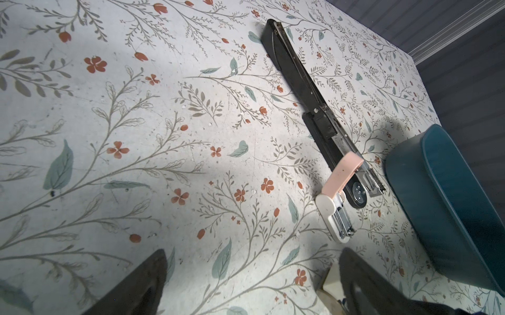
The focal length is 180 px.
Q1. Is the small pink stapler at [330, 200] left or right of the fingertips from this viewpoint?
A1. right

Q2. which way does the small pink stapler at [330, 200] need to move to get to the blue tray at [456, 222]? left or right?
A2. right

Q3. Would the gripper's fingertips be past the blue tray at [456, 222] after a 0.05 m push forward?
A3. no

